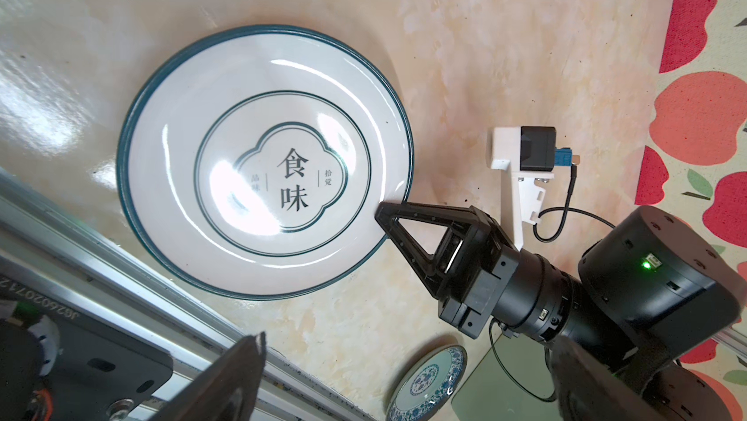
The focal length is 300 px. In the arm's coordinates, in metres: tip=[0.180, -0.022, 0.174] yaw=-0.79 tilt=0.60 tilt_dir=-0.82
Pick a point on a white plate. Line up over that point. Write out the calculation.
White plate: at (265, 147)
Where the gripper would land: (280, 165)
Gap right in the image: about -0.006 m
Gap up in the image: about 0.013 m
Image right, in the arm's axes = (cos(yaw), sin(yaw)) = (cos(-0.79), sin(-0.79)) = (0.704, -0.710)
Image up, in the arm's axes = (-sin(yaw), cos(yaw)) = (0.710, 0.704)
Move = gap right * image right + gap up * image up = -0.006 * (0.704, -0.710) + 0.013 * (0.710, 0.704) = (0.005, 0.013) m
Goal = tip + move = (0.180, -0.022) + (0.005, 0.013) = (0.185, -0.009) m
Length of the move = sqrt(0.005^2 + 0.013^2) = 0.014 m
Lined up before the move (within 0.02 m)? 0.014 < 0.02, so yes
